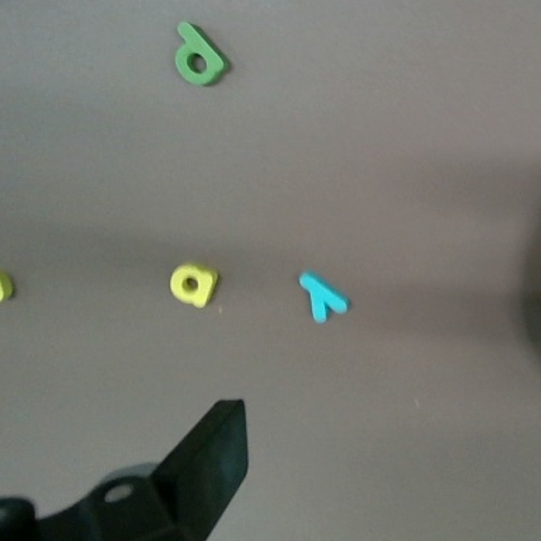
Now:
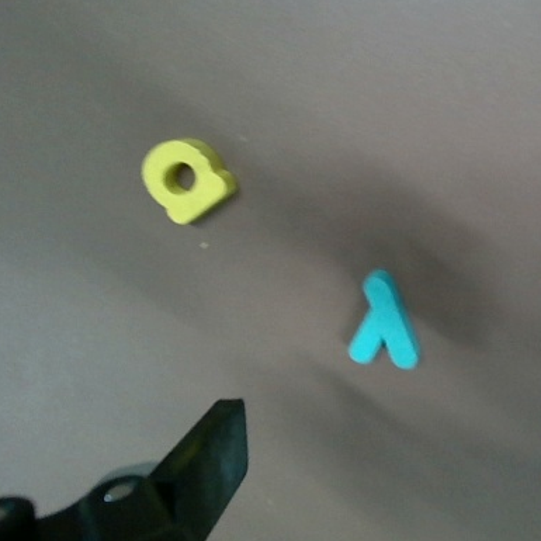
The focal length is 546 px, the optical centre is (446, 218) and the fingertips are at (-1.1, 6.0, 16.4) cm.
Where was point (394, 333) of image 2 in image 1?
[328, 297]
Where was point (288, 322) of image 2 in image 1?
[279, 323]
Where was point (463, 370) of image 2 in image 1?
[373, 296]
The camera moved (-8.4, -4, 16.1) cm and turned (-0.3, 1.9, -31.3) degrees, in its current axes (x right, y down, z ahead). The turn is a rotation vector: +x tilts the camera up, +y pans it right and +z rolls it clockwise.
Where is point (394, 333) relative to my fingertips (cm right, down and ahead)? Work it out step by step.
In image 1: (328, 297)
Lens distortion: small
Corrected for the turn = (328, 297) rotated by (0.3, -1.9, 31.3) degrees = (286, 217)
Shift in y = 217 − 333 = -116 px
Pixels from centre = 217 − 218 = -1 px
Depth = (focal length × move down − pixels from centre × move ahead) / shift = (546 × (-4) − (-1) × 16.1) / (-116) = (-2184 − (-16.1)) / (-116) = -2167.9 / (-116) = 18.7 cm
Right of the camera = (x − centre x) × depth / focal length = (394 − 446) × 18.7 / 546 = -1.8 cm
Down from the camera = (y − centre y) × depth / focal length = (333 − 218) × 18.7 / 546 = 3.9 cm
From the fingertips = (right, down, depth) − fingertips = (-1.8, 3.9, 18.7) − (-1.1, 6.0, 16.4) = (-0.7, -2.1, 2.3) cm
If I closed now, would that point be between the fingertips? no
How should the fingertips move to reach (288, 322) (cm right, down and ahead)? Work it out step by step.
In image 1: (279, 323)
Lens distortion: small
Corrected for the turn = (279, 323) rotated by (0.3, -1.9, 31.3) degrees = (230, 213)
Shift in y = 213 − 322 = -109 px
Pixels from centre = 213 − 218 = -5 px
Depth = (focal length × move down − pixels from centre × move ahead) / shift = (546 × (-4) − (-5) × 16.1) / (-109) = (-2184 − (-80.5)) / (-109) = -2103.5 / (-109) = 19.3 cm
Right of the camera = (x − centre x) × depth / focal length = (288 − 446) × 19.3 / 546 = -5.6 cm
Down from the camera = (y − centre y) × depth / focal length = (322 − 218) × 19.3 / 546 = 3.7 cm
From the fingertips = (right, down, depth) − fingertips = (-5.6, 3.7, 19.3) − (-1.1, 6.0, 16.4) = (-4.5, -2.3, 2.9) cm
If I closed now, would that point be between the fingertips? no
